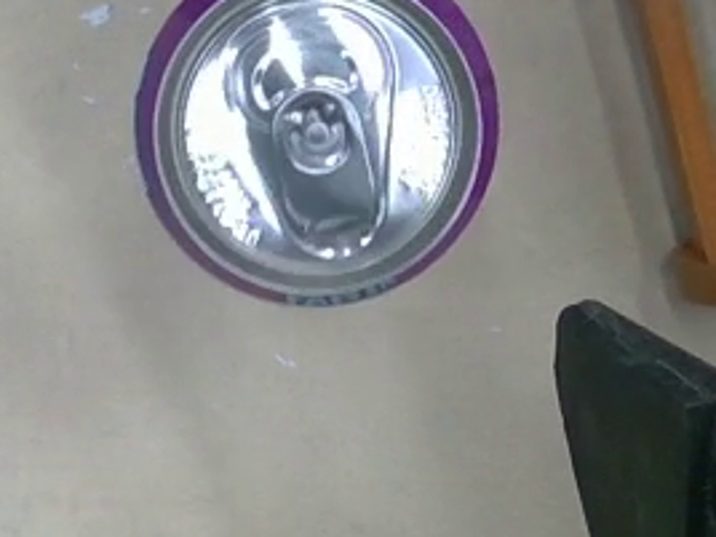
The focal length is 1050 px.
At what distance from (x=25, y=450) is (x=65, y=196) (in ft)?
0.244

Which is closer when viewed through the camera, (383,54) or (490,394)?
(383,54)

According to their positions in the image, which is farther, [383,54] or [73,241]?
[73,241]

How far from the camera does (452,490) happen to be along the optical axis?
309mm

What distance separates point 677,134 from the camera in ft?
0.877

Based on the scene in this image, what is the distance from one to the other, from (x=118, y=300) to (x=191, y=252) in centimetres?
11.5

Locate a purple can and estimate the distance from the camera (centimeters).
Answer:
(313, 124), 17.3 centimeters

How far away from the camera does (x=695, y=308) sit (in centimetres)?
30.5

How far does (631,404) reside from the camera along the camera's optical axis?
0.123 meters

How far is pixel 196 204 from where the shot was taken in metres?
0.174

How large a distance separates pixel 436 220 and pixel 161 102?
0.166ft

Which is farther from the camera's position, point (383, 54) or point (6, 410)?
point (6, 410)

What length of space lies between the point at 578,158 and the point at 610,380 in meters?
0.172

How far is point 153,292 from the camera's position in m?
0.291

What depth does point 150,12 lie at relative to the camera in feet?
0.906

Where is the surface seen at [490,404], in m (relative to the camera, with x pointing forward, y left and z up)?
(0.306, -0.037, -0.038)

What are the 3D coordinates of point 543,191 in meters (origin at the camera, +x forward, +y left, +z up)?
(0.295, -0.051, 0.022)

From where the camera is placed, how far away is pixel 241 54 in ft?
0.561
